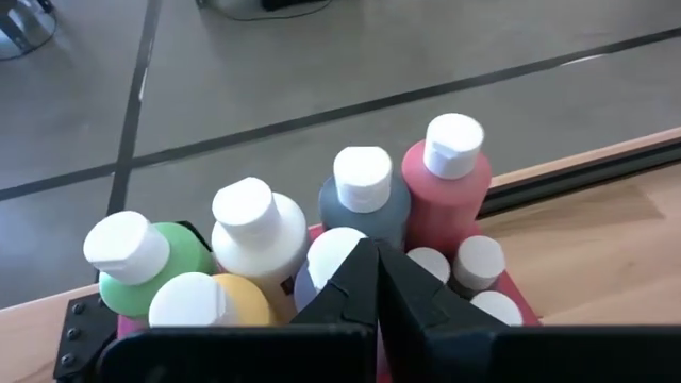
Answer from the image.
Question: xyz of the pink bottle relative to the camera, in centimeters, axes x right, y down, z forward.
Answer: (5.1, -1.5, 17.4)

